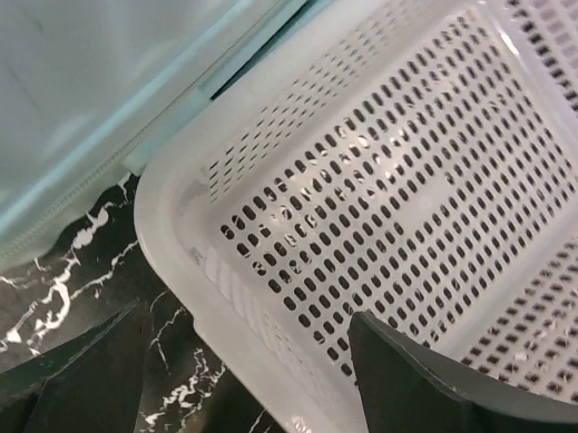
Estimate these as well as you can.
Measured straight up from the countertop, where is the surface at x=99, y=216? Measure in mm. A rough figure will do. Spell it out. zero millimetres
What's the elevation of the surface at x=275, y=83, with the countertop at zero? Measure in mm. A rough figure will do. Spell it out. one hundred four millimetres
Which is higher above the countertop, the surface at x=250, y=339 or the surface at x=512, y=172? the surface at x=250, y=339
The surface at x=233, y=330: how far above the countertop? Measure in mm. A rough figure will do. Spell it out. one hundred three millimetres
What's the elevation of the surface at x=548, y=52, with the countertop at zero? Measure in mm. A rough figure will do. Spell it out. twenty millimetres
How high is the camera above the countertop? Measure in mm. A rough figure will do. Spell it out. two hundred eighty-two millimetres
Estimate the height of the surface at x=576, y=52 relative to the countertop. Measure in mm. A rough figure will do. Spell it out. thirty-three millimetres
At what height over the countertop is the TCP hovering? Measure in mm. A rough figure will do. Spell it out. one hundred thirty-eight millimetres
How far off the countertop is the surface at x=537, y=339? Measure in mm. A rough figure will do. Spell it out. forty-nine millimetres
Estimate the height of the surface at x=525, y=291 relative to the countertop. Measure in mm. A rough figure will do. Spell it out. seventeen millimetres
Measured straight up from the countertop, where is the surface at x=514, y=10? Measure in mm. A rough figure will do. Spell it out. seventeen millimetres
